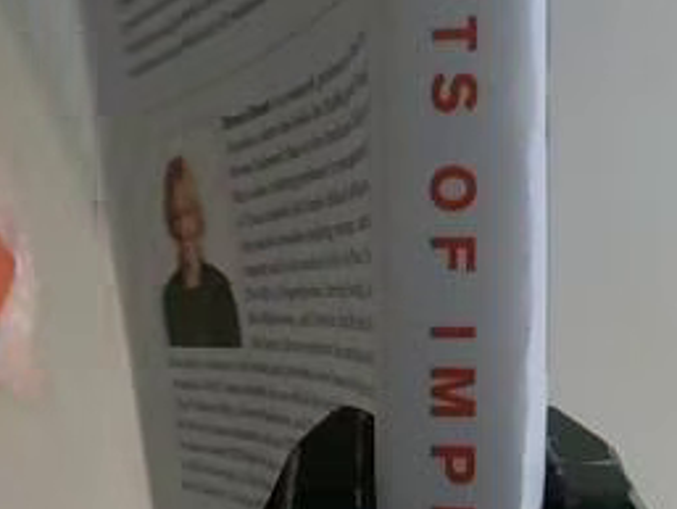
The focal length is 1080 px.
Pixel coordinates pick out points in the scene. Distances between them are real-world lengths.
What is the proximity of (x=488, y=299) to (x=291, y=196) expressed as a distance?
63 millimetres

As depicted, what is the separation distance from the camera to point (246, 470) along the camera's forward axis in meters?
0.156

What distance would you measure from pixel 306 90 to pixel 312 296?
0.080 feet

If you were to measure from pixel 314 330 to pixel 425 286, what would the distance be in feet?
0.195

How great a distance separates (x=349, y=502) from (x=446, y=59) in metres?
0.032

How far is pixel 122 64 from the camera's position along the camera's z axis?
17.7 cm

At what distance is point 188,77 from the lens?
15.7cm

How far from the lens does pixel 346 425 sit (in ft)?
0.290

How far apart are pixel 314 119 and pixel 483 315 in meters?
0.056

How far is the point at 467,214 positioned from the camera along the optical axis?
7.2 centimetres

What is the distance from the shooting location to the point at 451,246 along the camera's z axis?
72 millimetres

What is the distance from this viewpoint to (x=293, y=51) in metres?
0.127

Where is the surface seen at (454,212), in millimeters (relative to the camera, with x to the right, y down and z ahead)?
(8, -3, 72)

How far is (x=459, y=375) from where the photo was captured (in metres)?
0.072

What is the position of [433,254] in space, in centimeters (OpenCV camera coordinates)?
(0.6, 0.0, 7.3)

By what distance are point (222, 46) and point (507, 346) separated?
0.085 m

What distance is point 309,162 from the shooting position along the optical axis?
126 millimetres

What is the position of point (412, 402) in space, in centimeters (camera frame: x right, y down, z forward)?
(0.5, 1.0, 7.3)
